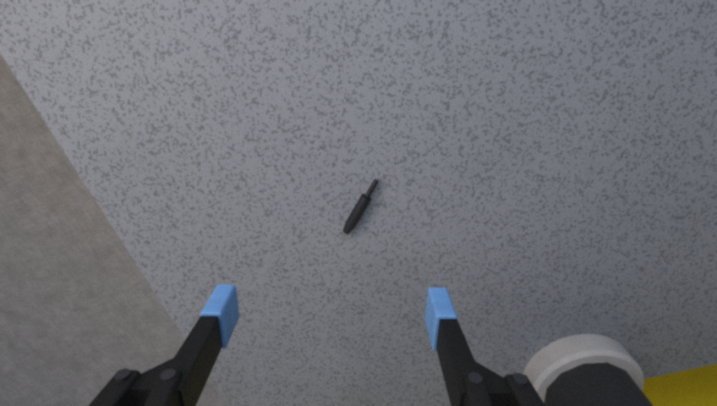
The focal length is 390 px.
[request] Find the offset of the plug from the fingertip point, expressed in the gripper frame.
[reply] 0.01 m to the right, 0.01 m up and 0.09 m forward, relative to the hand.
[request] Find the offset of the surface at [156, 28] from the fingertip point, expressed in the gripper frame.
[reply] 0.10 m to the left, 0.12 m up and 0.10 m forward, relative to the hand.
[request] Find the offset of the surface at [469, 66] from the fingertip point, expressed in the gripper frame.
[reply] 0.08 m to the right, 0.10 m up and 0.09 m forward, relative to the hand.
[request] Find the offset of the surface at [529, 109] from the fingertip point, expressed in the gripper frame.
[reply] 0.12 m to the right, 0.07 m up and 0.10 m forward, relative to the hand.
